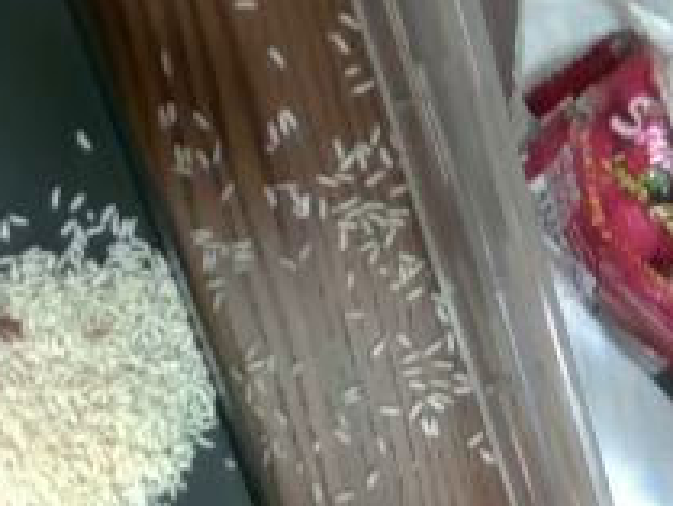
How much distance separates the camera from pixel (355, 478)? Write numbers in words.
twelve inches
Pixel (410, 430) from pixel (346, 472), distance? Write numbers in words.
one inch
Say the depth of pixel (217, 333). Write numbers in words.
twelve inches
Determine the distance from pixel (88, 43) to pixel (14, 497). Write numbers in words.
five inches
